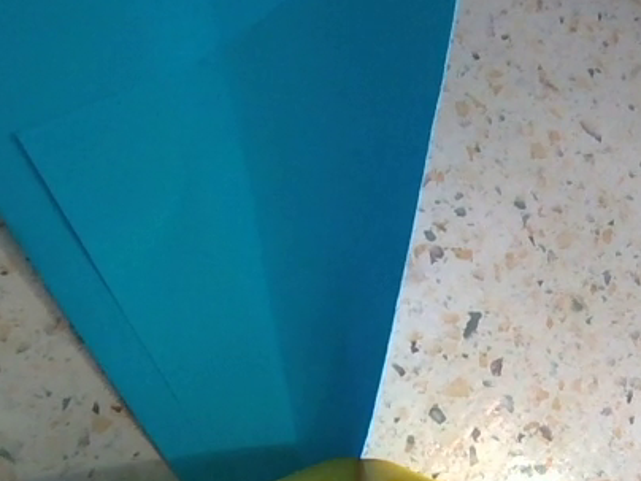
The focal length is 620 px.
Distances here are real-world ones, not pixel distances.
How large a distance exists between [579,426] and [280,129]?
0.260 ft

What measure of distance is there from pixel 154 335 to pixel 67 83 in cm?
4.1

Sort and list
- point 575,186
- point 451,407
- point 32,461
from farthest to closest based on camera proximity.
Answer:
point 575,186 > point 451,407 > point 32,461

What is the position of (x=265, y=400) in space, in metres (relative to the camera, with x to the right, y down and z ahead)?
(-0.009, 0.025, 0.096)

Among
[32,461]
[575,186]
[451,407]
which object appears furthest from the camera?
[575,186]

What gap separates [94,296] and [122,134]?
26 mm

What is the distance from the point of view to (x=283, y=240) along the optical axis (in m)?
0.104

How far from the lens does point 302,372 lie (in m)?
0.099

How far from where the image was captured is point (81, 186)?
0.095 m

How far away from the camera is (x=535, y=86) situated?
0.132m

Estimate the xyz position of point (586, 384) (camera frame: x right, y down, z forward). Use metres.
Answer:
(0.052, 0.028, 0.117)

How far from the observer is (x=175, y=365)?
0.094 metres

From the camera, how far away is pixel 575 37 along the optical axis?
13.9 centimetres

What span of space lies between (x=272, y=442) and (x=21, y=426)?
0.036 meters

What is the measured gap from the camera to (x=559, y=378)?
116mm

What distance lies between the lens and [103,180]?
0.316ft

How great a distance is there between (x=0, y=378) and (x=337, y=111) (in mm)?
69

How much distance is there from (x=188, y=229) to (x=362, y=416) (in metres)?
0.042

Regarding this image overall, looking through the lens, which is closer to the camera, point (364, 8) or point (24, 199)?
point (24, 199)

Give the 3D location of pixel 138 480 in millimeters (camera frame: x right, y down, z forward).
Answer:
(-26, 35, 88)

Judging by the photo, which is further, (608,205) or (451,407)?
(608,205)

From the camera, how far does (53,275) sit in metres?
0.091
